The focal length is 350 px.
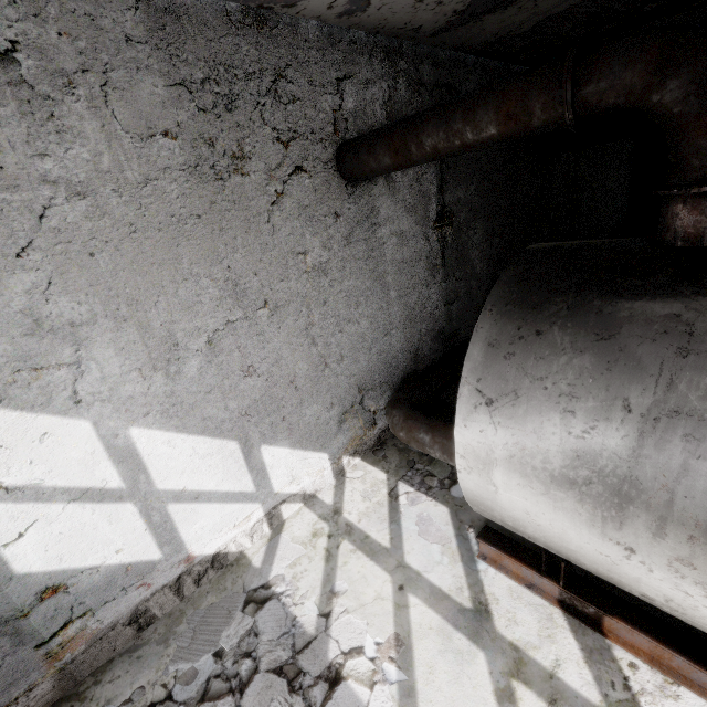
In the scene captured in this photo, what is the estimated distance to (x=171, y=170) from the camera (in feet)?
12.9

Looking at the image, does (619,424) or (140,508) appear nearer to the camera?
(619,424)

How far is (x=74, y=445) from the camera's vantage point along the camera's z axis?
3.75 meters

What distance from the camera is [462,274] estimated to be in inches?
327

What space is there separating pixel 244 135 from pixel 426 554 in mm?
5985

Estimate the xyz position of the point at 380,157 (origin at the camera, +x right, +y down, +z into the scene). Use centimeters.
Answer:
(37, -266, 480)

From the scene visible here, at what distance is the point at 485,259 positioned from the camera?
8922mm

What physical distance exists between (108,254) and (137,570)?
3.80 m

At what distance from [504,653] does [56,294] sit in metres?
5.81

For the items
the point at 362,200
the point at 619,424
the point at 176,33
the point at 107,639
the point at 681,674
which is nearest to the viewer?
the point at 619,424

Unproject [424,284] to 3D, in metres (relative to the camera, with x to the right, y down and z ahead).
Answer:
(1.49, -1.44, 7.39)

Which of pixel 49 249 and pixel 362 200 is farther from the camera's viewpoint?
pixel 362 200

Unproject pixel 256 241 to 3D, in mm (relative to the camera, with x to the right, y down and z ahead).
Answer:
(-1297, -1504, 4742)

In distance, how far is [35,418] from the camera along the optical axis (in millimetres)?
3494

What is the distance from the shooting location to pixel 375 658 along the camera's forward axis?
384cm

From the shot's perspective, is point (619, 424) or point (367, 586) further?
point (367, 586)

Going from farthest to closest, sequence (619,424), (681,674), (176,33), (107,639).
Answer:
(107,639) → (176,33) → (681,674) → (619,424)

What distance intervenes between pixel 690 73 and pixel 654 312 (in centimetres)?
177

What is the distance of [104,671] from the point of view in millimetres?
4219

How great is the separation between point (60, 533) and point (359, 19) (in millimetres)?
7467

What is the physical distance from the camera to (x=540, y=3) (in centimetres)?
556

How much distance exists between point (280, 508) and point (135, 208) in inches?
184

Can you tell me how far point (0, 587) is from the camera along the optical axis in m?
3.52
